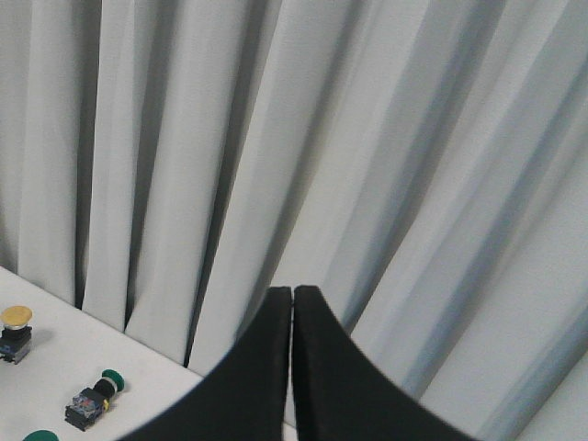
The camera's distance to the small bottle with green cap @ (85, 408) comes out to 0.60 m.
